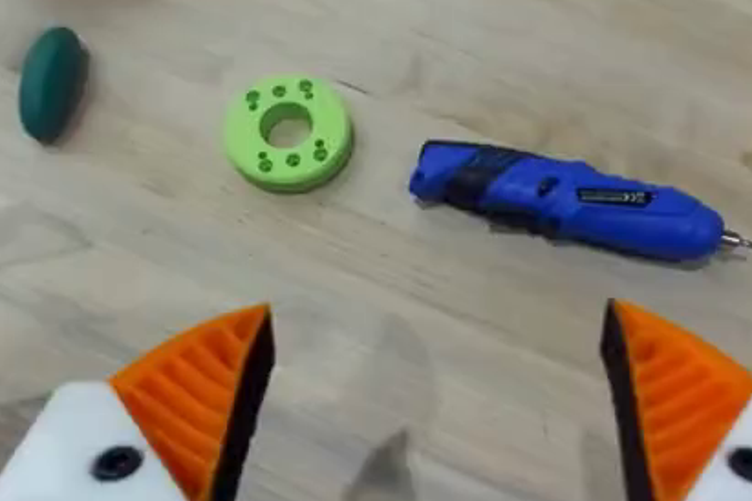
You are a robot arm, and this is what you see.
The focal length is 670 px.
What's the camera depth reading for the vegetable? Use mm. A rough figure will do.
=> 478 millimetres
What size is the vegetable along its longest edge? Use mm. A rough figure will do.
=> 88 millimetres
